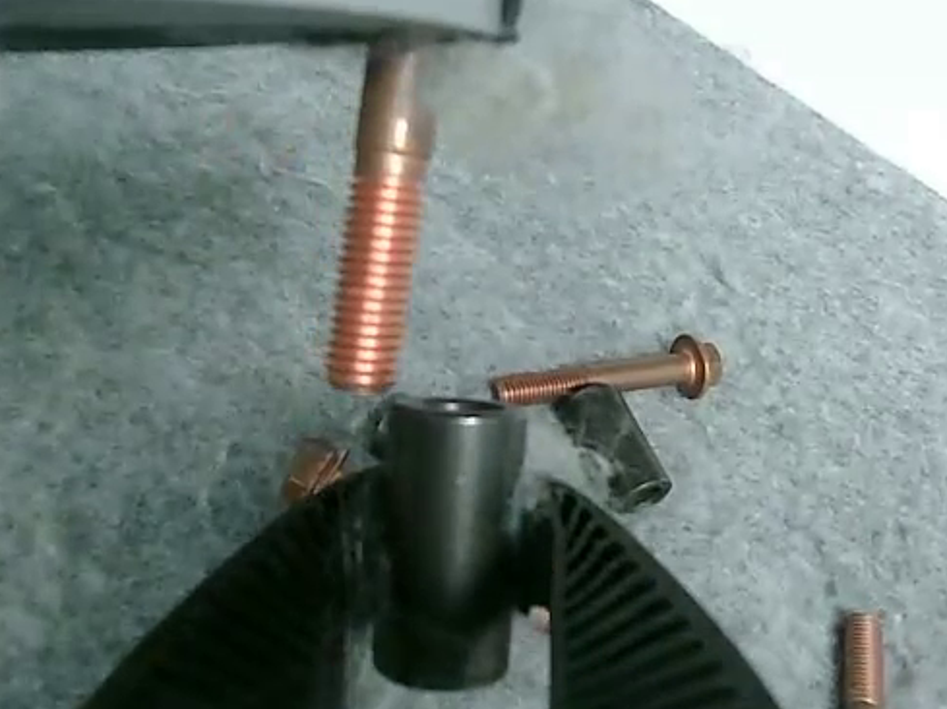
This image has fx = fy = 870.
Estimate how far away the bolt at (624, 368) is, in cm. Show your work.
Actual size ≈ 6.7 cm
Edges: (503, 374), (720, 365)
Apparent size = √((720 − 503)² + (374 − 365)²) = 217 px
Depth = focal length × actual size / apparent size = 870 × 6.7 / 217 = 26.9 cm
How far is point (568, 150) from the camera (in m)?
0.347
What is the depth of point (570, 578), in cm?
10.3
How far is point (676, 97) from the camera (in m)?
0.402
